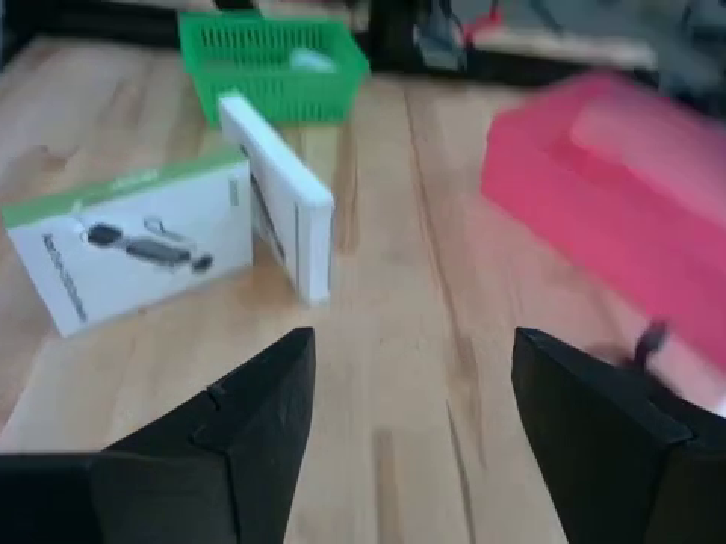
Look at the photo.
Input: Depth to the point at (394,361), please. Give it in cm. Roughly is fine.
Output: 29
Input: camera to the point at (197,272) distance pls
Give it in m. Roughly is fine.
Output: 0.30
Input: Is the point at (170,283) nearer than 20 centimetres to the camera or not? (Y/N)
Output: N
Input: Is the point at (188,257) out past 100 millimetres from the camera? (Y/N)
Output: Y
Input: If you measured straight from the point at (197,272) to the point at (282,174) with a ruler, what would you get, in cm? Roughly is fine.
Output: 8
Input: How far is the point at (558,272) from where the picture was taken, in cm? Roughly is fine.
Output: 36
